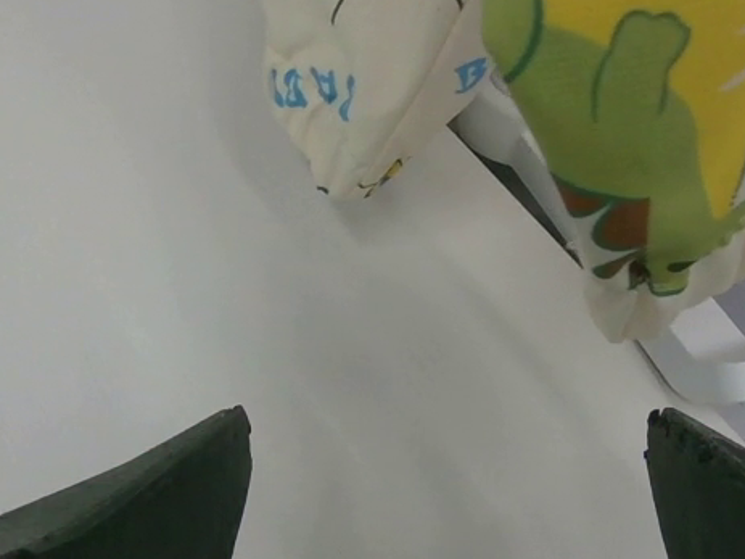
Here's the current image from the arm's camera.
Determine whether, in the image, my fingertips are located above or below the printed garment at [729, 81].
Below.
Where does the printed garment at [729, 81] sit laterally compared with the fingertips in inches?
1.3in to the right.
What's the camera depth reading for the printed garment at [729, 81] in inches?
Approximately 3.1in.
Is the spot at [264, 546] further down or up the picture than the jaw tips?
Down.
